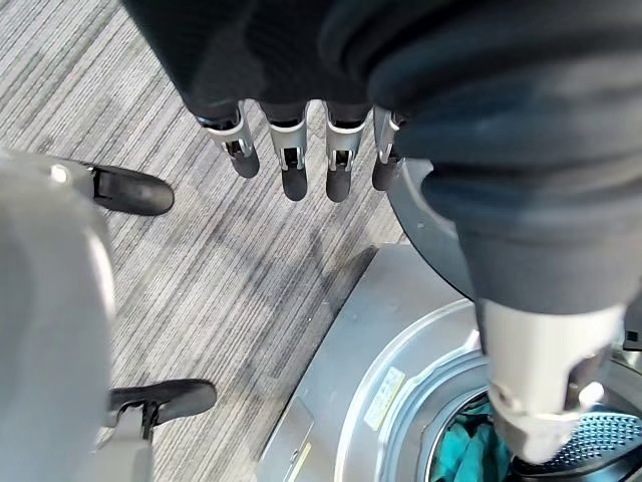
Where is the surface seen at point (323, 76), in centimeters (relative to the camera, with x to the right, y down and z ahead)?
(-0.1, -3.9, 6.7)

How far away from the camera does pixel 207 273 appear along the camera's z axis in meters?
0.540

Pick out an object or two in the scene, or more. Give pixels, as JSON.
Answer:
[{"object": "drum", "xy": [600, 433]}]

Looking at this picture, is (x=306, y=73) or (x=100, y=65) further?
(x=100, y=65)

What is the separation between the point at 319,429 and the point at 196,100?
496 mm

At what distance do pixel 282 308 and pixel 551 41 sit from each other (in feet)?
1.896

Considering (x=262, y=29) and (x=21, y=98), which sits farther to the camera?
(x=21, y=98)

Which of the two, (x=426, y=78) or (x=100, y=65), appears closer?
(x=426, y=78)

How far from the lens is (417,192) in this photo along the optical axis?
0.376m

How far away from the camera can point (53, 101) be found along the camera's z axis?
18.28 inches

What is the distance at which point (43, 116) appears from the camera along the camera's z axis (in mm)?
462

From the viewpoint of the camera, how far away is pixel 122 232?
49.5cm

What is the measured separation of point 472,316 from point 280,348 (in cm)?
35.3

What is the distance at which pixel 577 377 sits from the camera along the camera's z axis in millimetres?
65

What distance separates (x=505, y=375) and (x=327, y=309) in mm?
562

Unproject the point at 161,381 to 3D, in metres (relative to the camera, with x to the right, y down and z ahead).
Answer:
(-0.280, 0.205, 0.525)

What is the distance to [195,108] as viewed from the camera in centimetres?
9.6

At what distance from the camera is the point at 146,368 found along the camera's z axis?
1.697 ft
